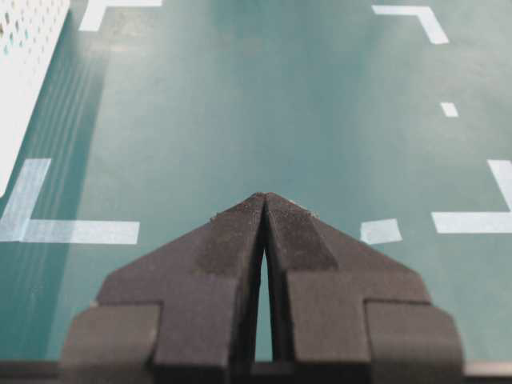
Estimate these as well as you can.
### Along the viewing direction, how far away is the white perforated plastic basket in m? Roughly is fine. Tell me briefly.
About 0.38 m.

